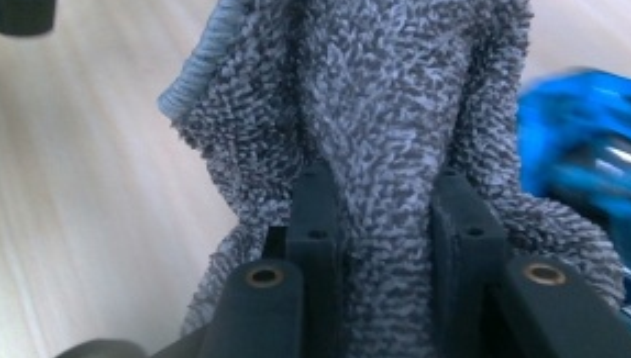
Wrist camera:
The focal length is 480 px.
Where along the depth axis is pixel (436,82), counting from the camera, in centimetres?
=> Approximately 8.3 centimetres.
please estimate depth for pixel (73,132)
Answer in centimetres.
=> That's 23.9 centimetres.
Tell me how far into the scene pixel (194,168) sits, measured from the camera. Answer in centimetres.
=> 21.5 centimetres.
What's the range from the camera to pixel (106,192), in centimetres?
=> That's 22.1 centimetres.
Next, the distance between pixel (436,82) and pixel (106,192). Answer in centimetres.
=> I get 18.2 centimetres.
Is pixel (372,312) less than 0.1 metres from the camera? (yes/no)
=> Yes.
